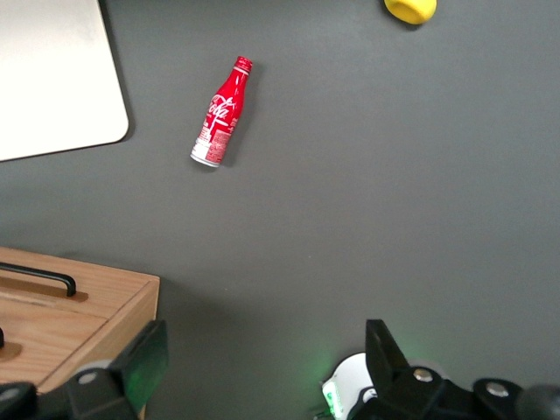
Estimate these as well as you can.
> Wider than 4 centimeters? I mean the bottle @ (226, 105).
Yes
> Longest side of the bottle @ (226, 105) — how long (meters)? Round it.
0.19 meters
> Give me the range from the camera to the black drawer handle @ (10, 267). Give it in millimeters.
543 millimeters
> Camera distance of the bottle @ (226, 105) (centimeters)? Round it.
57 centimeters
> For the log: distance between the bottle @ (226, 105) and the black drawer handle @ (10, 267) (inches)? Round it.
17 inches
